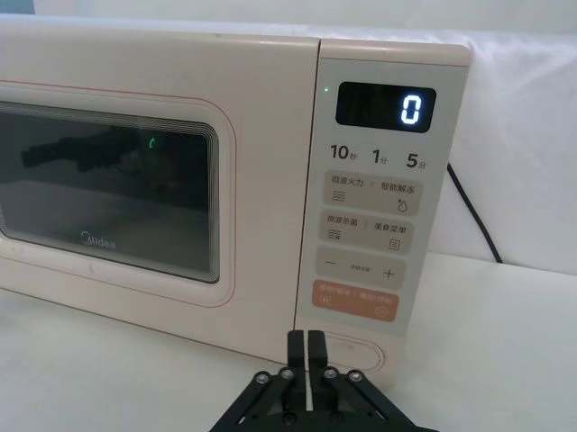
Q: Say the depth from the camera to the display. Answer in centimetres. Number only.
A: 19.5
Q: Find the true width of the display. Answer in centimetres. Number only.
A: 2.3
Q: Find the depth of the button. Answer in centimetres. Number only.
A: 25.7
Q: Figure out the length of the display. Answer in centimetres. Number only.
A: 5.1
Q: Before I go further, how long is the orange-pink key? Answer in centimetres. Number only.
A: 5.7
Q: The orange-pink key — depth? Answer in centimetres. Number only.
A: 24.2
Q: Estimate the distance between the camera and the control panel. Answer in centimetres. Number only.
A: 22.1
